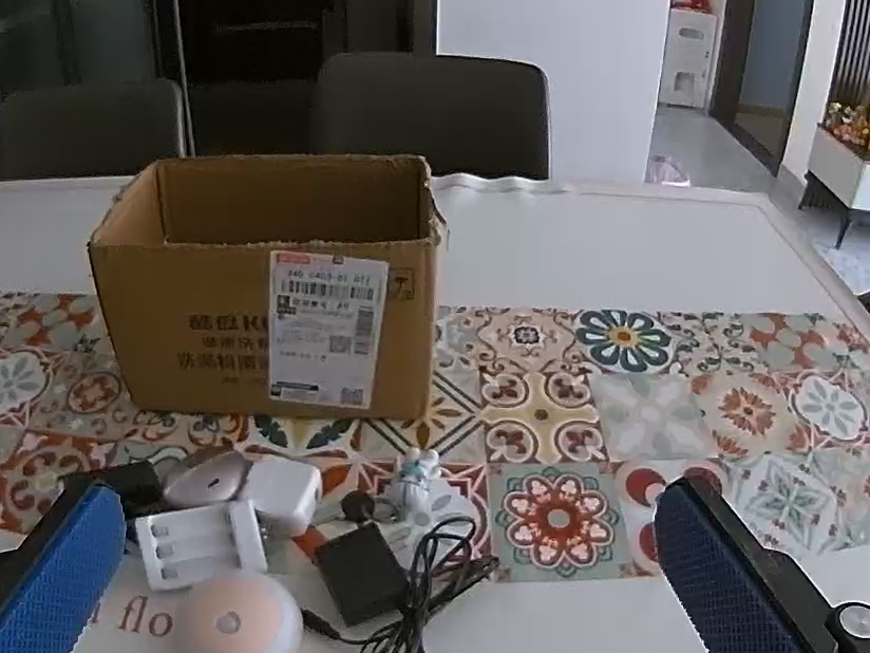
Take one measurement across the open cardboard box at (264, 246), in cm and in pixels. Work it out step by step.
Real size: about 21.0 cm
Edges: (261, 412), (267, 156)
Size in pixels = sqrt((267 - 261)^2 + (412 - 156)^2) = 256 px
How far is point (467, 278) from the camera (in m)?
0.658
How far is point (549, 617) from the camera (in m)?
0.351
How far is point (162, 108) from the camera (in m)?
0.904
